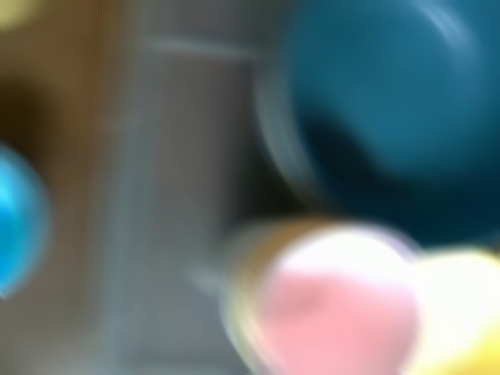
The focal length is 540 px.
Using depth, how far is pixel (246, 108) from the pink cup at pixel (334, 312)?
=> Around 16.2cm.
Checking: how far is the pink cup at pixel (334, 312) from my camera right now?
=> Approximately 22.9cm.
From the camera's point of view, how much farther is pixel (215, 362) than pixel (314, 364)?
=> Pixel (215, 362) sits 12.2cm further back.
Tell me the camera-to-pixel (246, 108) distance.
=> Close to 34.9cm.
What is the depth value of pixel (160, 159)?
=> Close to 33.5cm.
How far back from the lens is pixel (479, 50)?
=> Maybe 33.3cm.
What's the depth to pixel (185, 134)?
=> Depth: 33.9cm.
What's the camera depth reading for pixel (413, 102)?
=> Close to 34.7cm.
